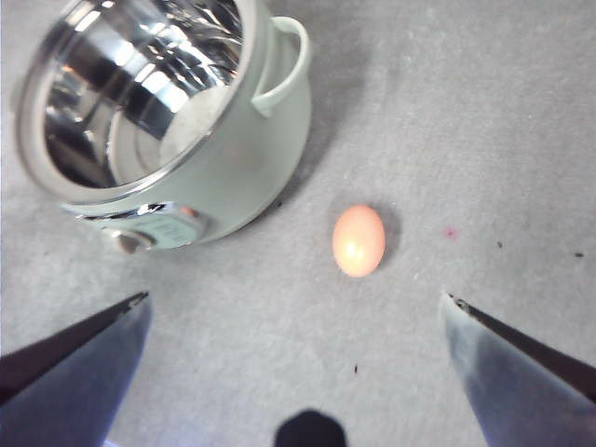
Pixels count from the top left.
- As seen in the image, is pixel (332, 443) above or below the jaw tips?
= below
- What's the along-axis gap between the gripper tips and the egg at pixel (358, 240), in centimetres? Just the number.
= 18.6
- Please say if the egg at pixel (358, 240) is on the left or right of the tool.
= right
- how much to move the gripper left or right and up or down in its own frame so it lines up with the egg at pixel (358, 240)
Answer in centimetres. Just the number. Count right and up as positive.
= (4.3, -6.0)
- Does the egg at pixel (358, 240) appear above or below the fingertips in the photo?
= above
